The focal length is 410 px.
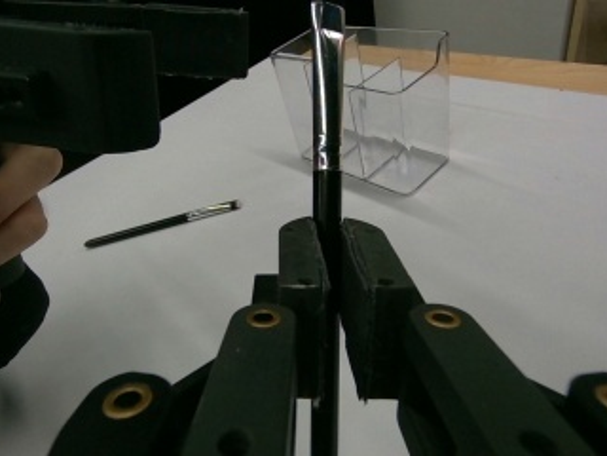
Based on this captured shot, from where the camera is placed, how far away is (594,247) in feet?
0.80

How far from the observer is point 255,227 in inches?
13.19

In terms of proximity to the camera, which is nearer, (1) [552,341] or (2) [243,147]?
(1) [552,341]

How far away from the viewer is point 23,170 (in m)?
0.16

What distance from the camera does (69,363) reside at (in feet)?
0.90

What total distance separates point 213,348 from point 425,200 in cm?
18.3

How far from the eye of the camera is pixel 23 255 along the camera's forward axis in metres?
0.39

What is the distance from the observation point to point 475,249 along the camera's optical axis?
26.5cm

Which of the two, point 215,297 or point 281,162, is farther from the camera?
point 281,162

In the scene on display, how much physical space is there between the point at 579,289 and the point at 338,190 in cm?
20.5

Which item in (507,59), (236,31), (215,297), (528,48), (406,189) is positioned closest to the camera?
(236,31)

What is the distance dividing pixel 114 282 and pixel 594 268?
0.33 metres

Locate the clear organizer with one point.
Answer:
(384, 105)

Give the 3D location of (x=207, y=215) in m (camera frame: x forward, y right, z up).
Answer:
(0.361, -0.084, 0.011)

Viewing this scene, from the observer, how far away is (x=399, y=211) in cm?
30.7

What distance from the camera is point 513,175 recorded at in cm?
30.6

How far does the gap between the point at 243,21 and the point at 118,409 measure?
5.46 inches

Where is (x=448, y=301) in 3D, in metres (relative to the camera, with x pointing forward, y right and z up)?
(0.242, 0.084, -0.042)
